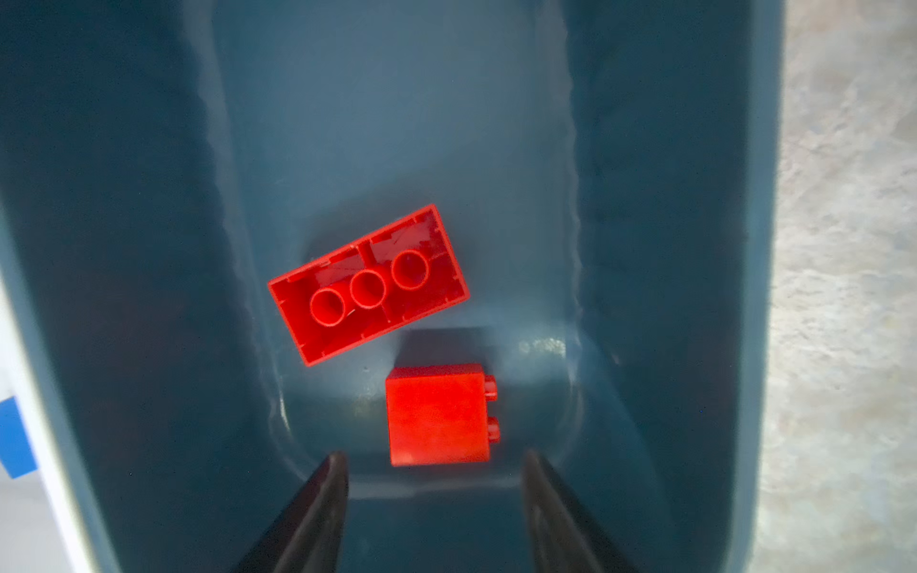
How far ahead, along the approach direction, is the teal tub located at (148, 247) from the gripper fingers, in millimeters? Roughly is fine. Number only. -> 35
How big is the sideways gap from the hand to the red square brick located at (436, 414), and which way, in millimeters? Roughly is fine. Number only. Use signs: + is right. -> +2
Would moving the gripper 20 millimetres in its pointing direction leave it still before the red oblong brick located at (369, 286)? -> yep
how much further does the gripper need to advance to be level with the red square brick located at (436, 414)
In millimeters, please. Roughly is fine. Number only. -> 29
Could you tell me how far to the left or right the red oblong brick located at (369, 286) is from the fingers, in millimeters? Roughly is fine. Number only. Positive means right. -> -22
You're looking through the wrist camera. How would you move to aim straight at the teal tub, in millimeters? Roughly is fine. Number only. Count right and up as positive. -> -88, +52
Need the vertical delta between the gripper's pointing axis and the red oblong brick located at (369, 286) in tool coordinates. In millimeters, please. Roughly is fine. Number only. Use signs: + is up. -> +36
